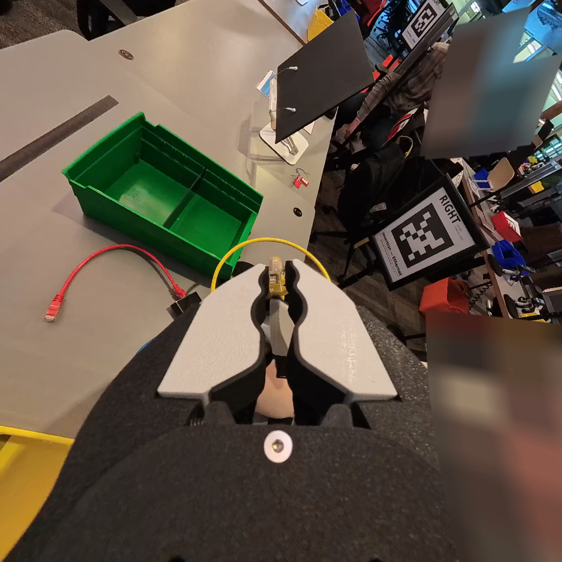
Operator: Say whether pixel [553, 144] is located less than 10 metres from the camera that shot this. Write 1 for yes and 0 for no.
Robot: 1
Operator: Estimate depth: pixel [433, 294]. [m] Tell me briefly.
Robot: It's roughly 2.27 metres from the lens.
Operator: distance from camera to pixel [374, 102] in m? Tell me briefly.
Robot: Pixel [374, 102] sits about 1.58 metres away.
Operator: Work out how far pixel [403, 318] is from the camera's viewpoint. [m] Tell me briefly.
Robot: 2.09 metres from the camera.
